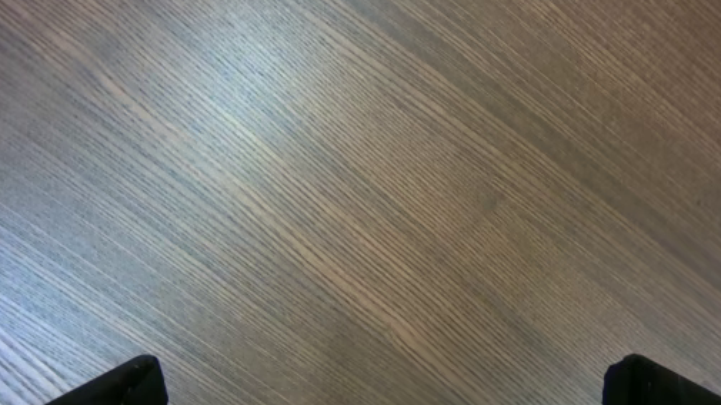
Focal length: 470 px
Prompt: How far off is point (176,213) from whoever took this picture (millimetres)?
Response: 249 millimetres

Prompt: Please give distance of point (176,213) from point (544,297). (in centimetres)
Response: 20.5 centimetres

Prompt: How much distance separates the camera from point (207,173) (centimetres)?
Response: 24.9 centimetres

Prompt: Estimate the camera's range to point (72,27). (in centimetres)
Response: 24.9 centimetres

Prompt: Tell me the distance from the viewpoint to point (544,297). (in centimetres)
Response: 25.3 centimetres

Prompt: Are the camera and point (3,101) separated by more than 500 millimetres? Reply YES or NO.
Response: NO

